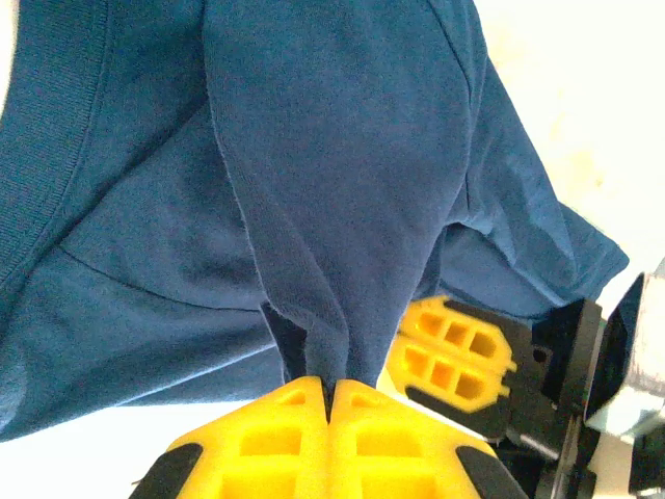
- Determine whether the spot at pixel x=629, y=389 or the spot at pixel x=411, y=131 is closer to the camera.
A: the spot at pixel x=629, y=389
B: the spot at pixel x=411, y=131
- A
- The spot at pixel x=623, y=411 is how far from the spot at pixel x=396, y=219?
A: 20.1 centimeters
B: 5.5 centimeters
C: 38.5 centimeters
D: 10.5 centimeters
- D
- I want to know how far the spot at pixel x=375, y=155 is from the spot at pixel x=629, y=389.
A: 25.8 centimeters
B: 12.5 centimeters
C: 6.1 centimeters
- B
- What is the direct line distance between the spot at pixel x=267, y=62 and the spot at pixel x=421, y=312?
A: 2.8 centimeters
B: 1.3 centimeters
C: 5.9 centimeters
D: 12.4 centimeters
- D
- When you look at this photo, can you tell me which of the two, the spot at pixel x=396, y=219 or the spot at pixel x=623, y=411, is positioned farther away from the camera that took it?
A: the spot at pixel x=396, y=219
B: the spot at pixel x=623, y=411
- A
- Is the spot at pixel x=267, y=62 at less than 7 centimeters from the camera?
A: Yes
B: No
- B
- Guess how far the spot at pixel x=375, y=155 is from the lens.
A: 36.1 centimeters
B: 18.4 centimeters
- B
- In this photo, does the spot at pixel x=421, y=312 lie less than 40 centimeters from the point the shot was taken from?
A: Yes
B: No
- A
